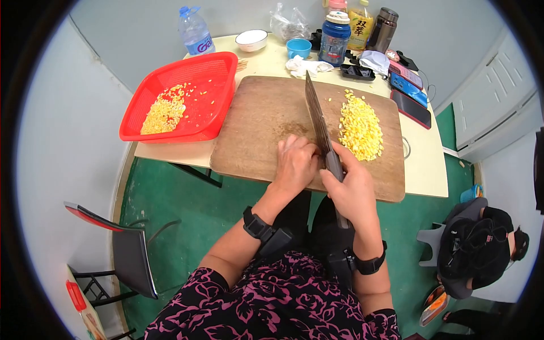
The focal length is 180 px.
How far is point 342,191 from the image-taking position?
221 millimetres

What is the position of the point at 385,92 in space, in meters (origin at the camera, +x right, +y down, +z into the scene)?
(0.324, -0.251, 0.441)

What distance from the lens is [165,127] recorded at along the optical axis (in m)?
0.419

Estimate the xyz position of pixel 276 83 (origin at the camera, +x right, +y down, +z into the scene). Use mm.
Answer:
(-17, -230, 419)

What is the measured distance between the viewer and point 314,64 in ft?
1.473

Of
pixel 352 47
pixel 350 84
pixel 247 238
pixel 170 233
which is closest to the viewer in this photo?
pixel 247 238

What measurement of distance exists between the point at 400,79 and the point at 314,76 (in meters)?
0.314

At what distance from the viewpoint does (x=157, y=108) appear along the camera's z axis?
0.432 meters

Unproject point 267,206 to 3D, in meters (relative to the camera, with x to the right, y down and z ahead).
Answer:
(-0.027, 0.060, 0.298)

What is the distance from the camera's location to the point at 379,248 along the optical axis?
0.727ft

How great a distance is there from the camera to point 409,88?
0.430m

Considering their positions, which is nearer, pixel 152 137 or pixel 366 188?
pixel 366 188

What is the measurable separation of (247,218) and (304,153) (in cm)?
15.4

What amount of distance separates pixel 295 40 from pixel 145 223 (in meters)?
1.582

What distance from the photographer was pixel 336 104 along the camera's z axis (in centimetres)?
39.7

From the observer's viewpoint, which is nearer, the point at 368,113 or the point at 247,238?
the point at 247,238

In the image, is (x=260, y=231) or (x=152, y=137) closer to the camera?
(x=260, y=231)

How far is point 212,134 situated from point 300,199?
340mm

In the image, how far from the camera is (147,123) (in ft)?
1.358

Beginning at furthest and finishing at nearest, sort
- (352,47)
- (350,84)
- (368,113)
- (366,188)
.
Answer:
(352,47) > (350,84) > (368,113) > (366,188)

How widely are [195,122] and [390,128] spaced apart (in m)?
0.513

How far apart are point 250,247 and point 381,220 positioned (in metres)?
1.099

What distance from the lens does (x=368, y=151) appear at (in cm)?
34.7
